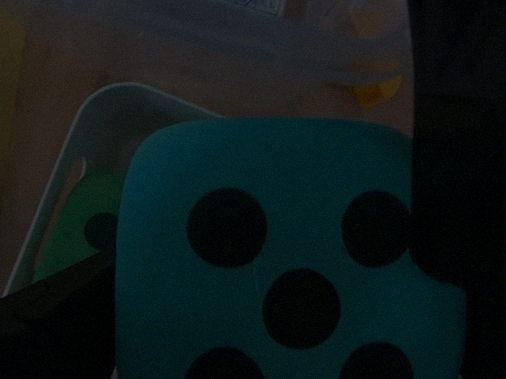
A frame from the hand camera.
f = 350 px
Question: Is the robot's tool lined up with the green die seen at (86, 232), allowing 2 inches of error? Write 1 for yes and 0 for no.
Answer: 0

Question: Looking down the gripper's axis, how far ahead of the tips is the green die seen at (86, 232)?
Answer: 1.6 inches.

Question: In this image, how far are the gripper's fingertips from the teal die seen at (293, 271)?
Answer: 1.4 inches.

